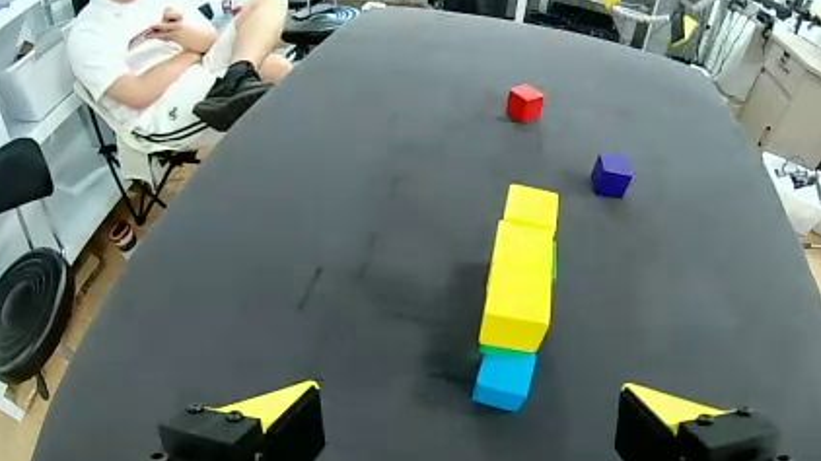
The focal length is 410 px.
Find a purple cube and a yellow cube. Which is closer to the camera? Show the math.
Purple cube: at (611, 174), depth ~ 36.5 cm
Yellow cube: at (530, 207), depth ~ 23.8 cm
Comparison: 23.8 < 36.5
Closer: yellow cube
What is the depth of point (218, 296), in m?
0.271
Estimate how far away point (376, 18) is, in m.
0.656
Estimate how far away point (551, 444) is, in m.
0.229
